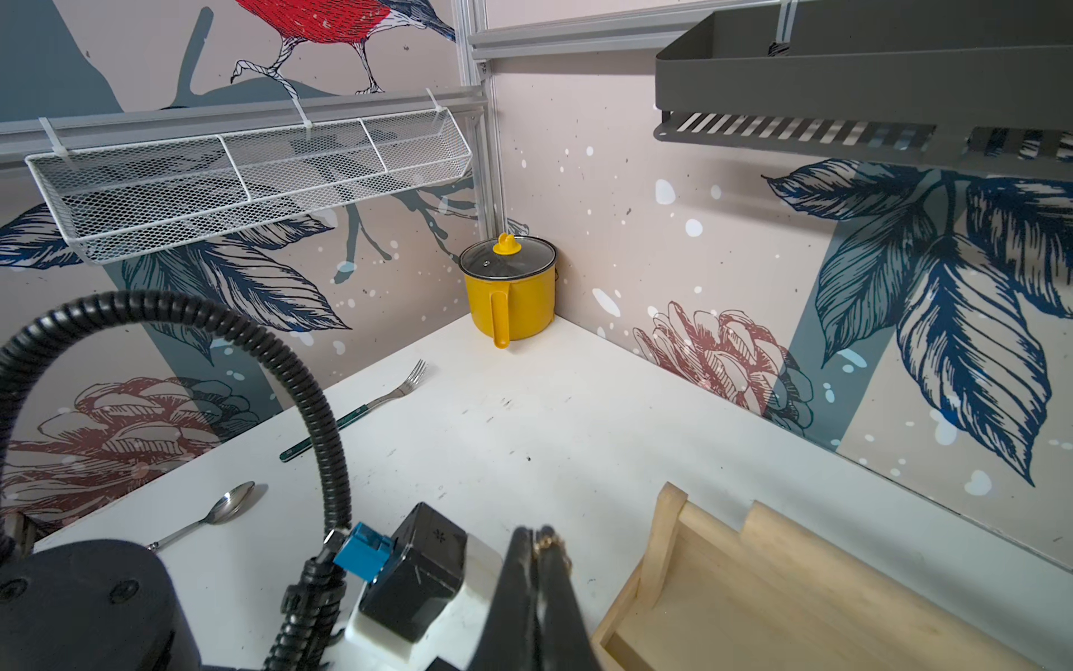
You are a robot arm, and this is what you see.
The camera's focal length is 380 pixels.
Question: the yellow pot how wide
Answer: 14.9 cm

